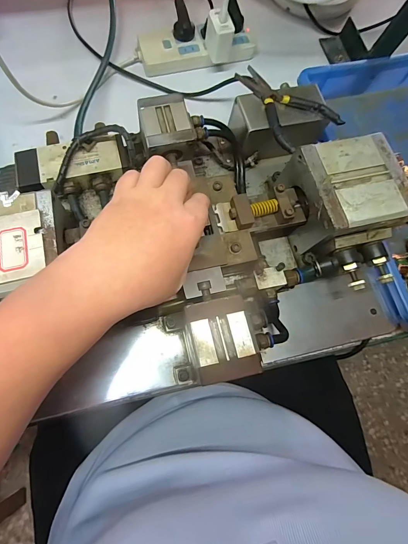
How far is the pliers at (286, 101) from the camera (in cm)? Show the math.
Edges: (237, 73), (289, 153)
True span across the view ≈ 11.0 cm
Apparent span = √((289 − 237)² + (153 − 73)²) = 95 px
Focal length ≈ 310 px
Depth = focal length × true span / apparent span = 310 × 11.0 / 95 = 35.9 cm
